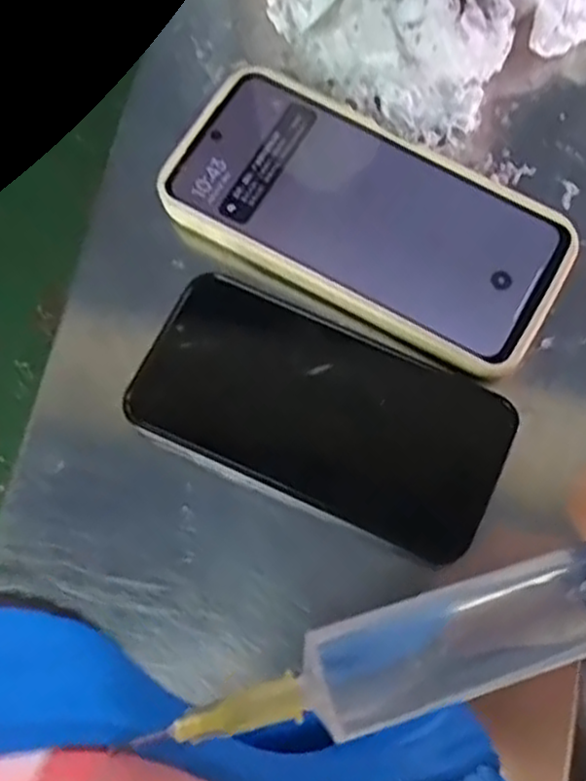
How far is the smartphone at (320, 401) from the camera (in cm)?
30.4
